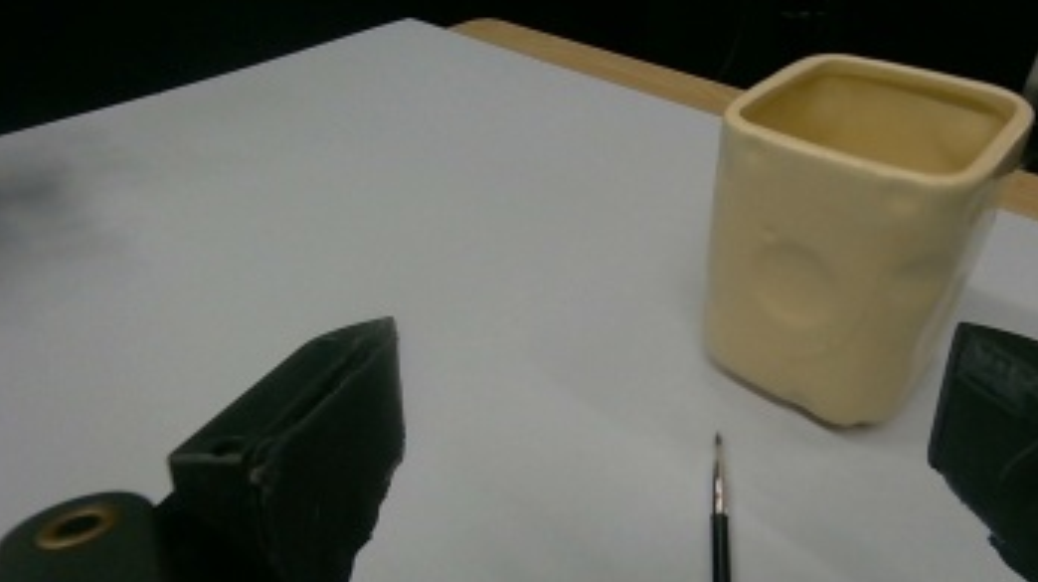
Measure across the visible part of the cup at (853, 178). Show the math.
Physical size ≈ 13.0 cm
Opposite edges: (757, 385), (906, 66)
Apparent size = sqrt((906 - 757)^2 + (385 - 66)^2) = 352 px
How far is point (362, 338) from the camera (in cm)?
8.6
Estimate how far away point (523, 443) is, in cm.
25.2
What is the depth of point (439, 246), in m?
0.353
